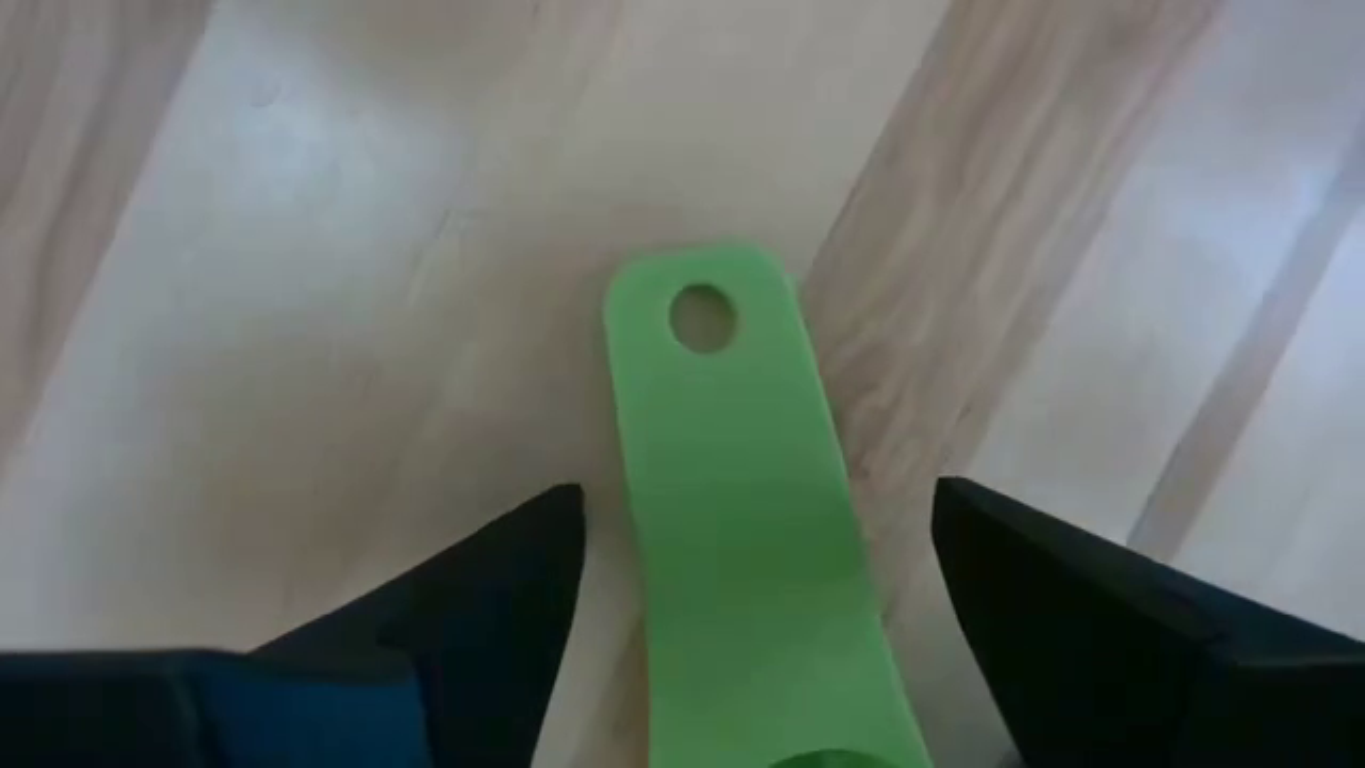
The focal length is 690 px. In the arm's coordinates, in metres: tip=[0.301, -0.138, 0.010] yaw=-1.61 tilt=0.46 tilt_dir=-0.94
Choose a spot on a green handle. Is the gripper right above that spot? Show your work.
Green handle: at (775, 681)
Where the gripper would land: (752, 511)
Gap right in the picture ≈ -0.001 m
Gap up in the picture ≈ -0.024 m
Picture right, in the arm's axes = (cos(yaw), sin(yaw)) = (cos(-1.61), sin(-1.61)) = (-0.039, -0.999)
Picture up, in the arm's axes = (-sin(yaw), cos(yaw)) = (0.999, -0.039)
Move = gap right × picture right + gap up × picture up = -0.001 × (-0.039, -0.999) + (-0.024) × (0.999, -0.039) = (-0.024, 0.002) m
Target = tip + move = (0.301, -0.138) + (-0.024, 0.002) = (0.277, -0.136) m
Distance to move = √((-0.024)² + 0.002²) = 0.024 m
Lined up (within 0.02 m)? 0.024 ≥ 0.02, so no
